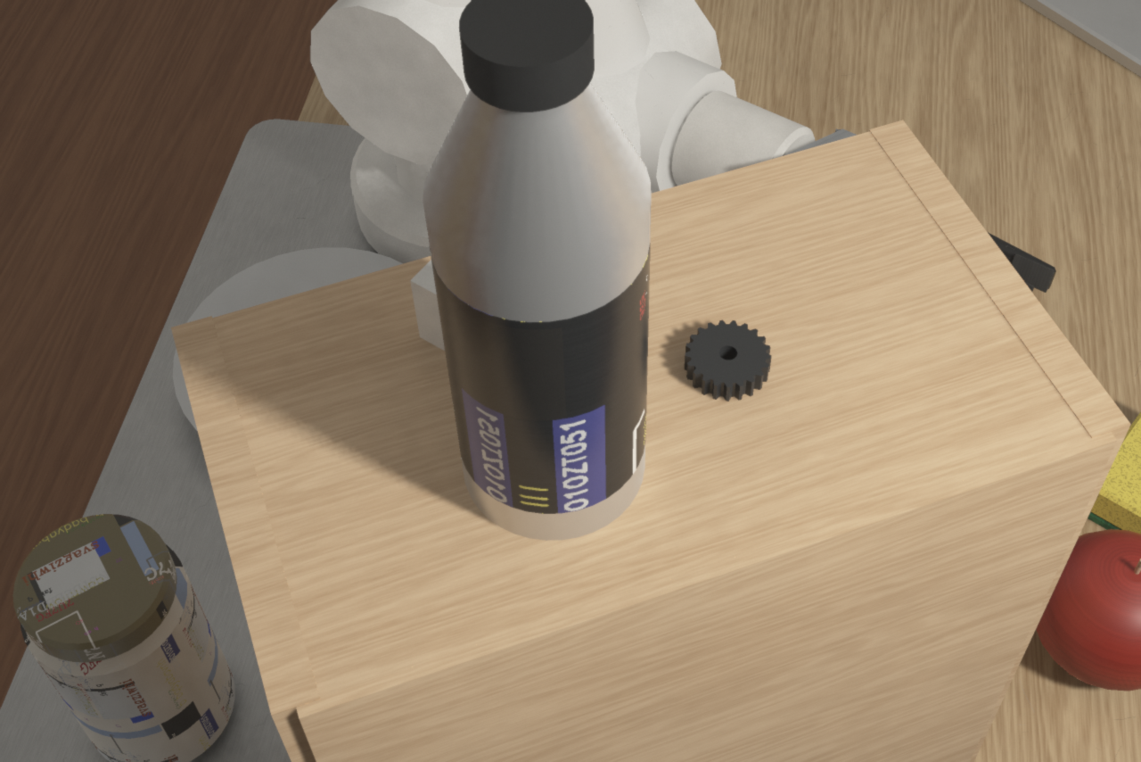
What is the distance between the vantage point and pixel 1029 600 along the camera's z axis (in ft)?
1.764

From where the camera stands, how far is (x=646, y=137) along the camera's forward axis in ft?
2.699

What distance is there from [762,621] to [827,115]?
0.581 m

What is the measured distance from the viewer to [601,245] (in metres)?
0.352

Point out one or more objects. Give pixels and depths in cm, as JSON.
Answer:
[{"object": "gear", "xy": [727, 360], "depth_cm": 47.6}]

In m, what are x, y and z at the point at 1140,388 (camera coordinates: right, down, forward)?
(0.324, 0.004, 0.836)

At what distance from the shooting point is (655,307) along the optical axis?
501 mm

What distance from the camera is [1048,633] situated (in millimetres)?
702

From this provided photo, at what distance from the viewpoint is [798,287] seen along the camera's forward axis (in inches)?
19.86

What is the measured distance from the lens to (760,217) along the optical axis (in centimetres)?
52.5

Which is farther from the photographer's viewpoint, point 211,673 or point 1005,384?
point 211,673

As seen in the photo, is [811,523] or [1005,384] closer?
[811,523]

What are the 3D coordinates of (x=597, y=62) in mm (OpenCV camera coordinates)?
(15, -176, 812)

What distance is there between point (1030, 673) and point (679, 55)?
0.388 metres

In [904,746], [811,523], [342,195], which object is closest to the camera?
[811,523]

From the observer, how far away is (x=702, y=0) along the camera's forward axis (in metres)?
1.059

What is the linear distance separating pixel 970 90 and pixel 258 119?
1495 mm

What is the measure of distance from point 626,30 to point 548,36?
50.5 centimetres
